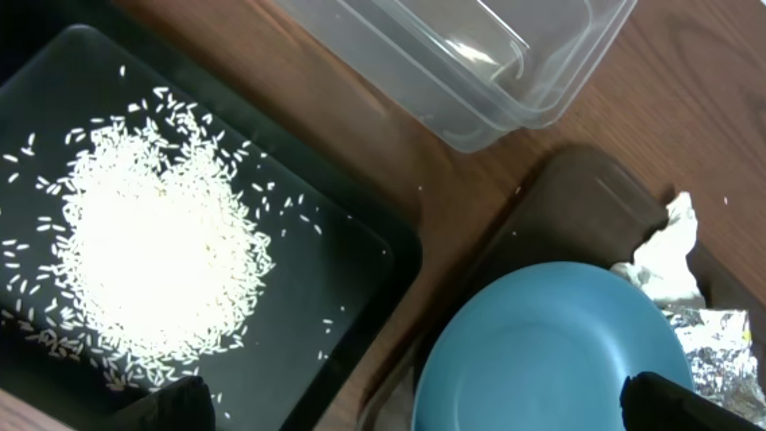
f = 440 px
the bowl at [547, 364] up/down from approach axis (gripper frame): down 14.7 centimeters
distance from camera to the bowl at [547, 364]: 31.8 centimeters
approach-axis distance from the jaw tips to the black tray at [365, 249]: 19.2 centimeters
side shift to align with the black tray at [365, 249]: left 3.3 centimeters
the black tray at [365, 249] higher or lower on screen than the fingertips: higher
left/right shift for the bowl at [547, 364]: right 9.6 centimeters
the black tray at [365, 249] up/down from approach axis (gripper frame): down 6.1 centimeters
